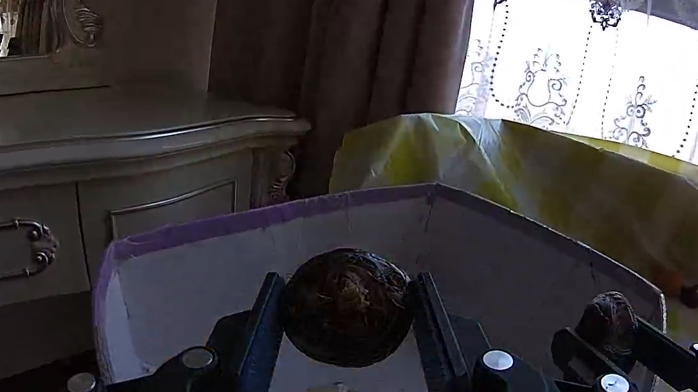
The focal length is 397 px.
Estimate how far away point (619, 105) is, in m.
0.56
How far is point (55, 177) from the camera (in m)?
0.34
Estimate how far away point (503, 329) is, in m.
0.34
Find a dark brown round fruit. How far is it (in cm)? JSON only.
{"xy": [346, 312], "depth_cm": 10.4}
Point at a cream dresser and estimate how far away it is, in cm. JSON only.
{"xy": [25, 172], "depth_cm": 31.3}
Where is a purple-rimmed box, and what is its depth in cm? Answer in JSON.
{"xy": [284, 213], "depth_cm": 28.9}
